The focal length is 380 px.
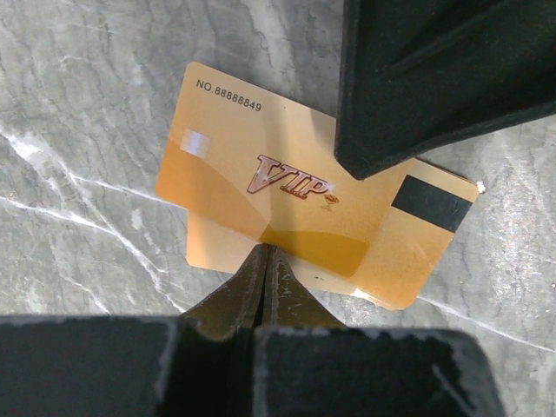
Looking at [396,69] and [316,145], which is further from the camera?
[316,145]

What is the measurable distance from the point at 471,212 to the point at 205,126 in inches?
4.03

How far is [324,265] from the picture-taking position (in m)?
0.15

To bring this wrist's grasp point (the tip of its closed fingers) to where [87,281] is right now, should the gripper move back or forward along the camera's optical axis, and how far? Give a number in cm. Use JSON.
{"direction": "forward", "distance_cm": 2.6}

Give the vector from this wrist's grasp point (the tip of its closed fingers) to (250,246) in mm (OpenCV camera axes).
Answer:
(-8, -3, 1)

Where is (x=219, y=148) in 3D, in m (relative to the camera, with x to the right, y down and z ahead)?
(-0.022, -0.022, 0.140)

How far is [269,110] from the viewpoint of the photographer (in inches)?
5.25

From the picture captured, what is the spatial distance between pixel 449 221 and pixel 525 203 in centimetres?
2.7

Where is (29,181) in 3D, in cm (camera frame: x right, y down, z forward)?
(-10.9, -1.2, 16.5)

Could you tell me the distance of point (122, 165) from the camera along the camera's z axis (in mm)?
155

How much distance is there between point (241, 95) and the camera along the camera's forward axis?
0.13m

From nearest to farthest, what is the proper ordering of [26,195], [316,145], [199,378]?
1. [199,378]
2. [316,145]
3. [26,195]

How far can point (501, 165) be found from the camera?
0.13 metres

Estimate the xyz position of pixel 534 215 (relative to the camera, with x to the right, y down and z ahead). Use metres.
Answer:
(0.092, 0.003, 0.131)

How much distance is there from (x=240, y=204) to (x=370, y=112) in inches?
2.56

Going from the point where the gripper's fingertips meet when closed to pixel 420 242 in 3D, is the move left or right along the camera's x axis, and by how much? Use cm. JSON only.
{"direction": "right", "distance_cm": 5.6}

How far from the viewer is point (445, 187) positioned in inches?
5.18

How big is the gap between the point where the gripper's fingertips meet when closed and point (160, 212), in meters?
0.05

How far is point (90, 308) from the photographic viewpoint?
0.588 ft

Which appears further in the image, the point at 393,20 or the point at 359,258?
the point at 359,258

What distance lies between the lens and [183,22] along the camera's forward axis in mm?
135

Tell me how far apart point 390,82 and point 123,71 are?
104 mm

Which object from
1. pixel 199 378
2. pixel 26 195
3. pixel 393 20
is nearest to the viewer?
pixel 199 378

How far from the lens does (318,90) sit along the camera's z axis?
133 millimetres

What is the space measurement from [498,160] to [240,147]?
3.60 inches

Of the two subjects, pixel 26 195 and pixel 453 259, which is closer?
pixel 453 259

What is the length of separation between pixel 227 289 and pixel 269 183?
5.4cm
